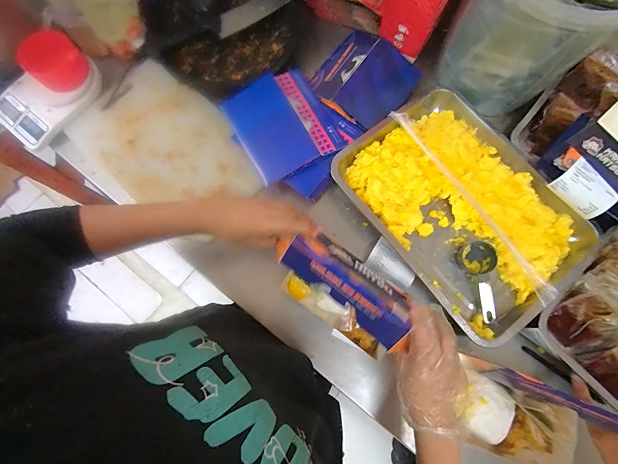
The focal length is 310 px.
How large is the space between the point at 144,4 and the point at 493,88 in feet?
2.159

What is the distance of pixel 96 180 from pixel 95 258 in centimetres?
26.7

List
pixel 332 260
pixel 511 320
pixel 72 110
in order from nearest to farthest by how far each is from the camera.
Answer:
pixel 332 260
pixel 511 320
pixel 72 110

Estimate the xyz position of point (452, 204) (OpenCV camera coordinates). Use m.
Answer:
(0.256, -0.049, 0.545)

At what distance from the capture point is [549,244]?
0.507m

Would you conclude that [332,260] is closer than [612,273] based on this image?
Yes

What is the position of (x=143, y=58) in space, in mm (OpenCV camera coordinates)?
(-339, -356, 626)

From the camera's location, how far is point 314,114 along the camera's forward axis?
1.790ft

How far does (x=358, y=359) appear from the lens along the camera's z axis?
47.9 cm

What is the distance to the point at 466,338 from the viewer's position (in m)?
0.507

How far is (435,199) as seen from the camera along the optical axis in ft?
1.830

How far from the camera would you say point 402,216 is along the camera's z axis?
1.702ft

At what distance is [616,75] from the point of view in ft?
1.855

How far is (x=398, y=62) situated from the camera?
613mm

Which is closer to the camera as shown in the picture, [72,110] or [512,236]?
[512,236]

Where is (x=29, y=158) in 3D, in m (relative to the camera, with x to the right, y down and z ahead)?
(-0.655, -0.173, 0.717)

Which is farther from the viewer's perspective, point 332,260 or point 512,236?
point 512,236

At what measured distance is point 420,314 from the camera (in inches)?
13.88

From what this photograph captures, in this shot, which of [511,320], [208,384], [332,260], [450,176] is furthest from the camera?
[450,176]

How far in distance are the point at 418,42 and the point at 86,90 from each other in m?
0.637

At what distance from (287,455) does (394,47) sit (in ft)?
2.215

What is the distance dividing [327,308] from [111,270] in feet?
4.151

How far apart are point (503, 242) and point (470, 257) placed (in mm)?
56
